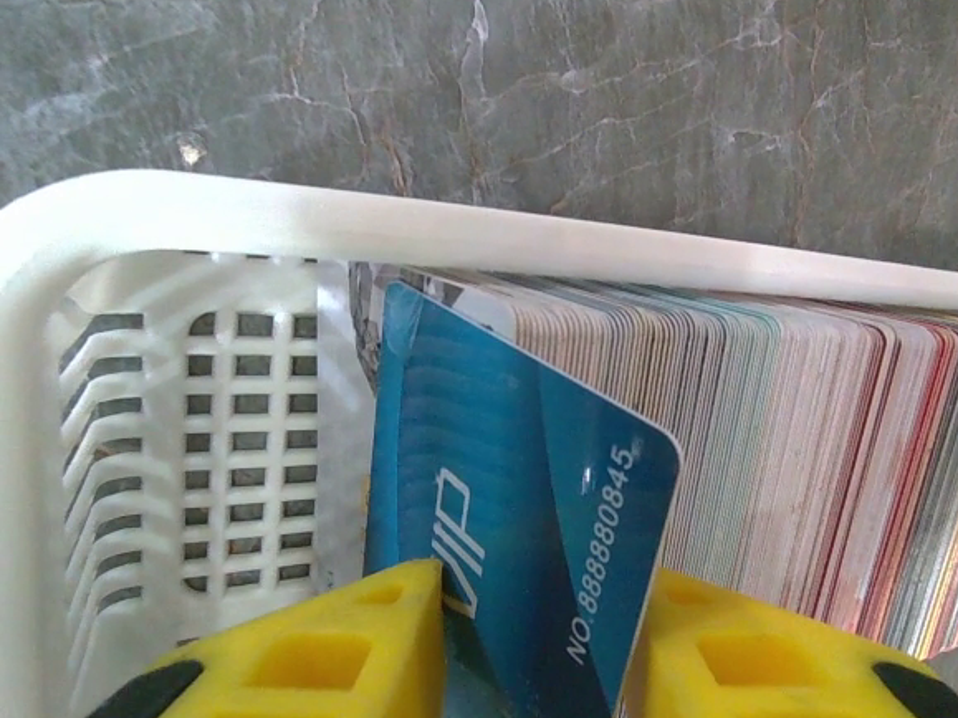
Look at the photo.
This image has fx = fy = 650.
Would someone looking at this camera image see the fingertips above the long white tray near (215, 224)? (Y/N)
N.

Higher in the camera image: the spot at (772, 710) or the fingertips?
The fingertips.

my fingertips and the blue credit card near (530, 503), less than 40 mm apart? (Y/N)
Y.

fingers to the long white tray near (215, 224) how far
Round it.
0.06 m.

